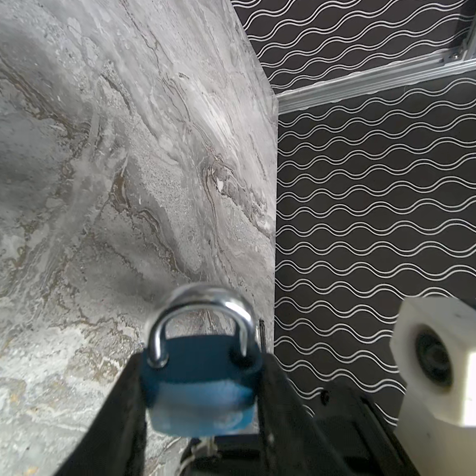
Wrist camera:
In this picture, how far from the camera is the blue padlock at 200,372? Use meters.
roughly 0.081 m

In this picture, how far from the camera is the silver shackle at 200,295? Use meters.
roughly 0.075 m

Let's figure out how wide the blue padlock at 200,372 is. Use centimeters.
roughly 3.6 cm

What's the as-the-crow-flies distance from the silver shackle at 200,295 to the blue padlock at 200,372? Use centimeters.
roughly 2.3 cm

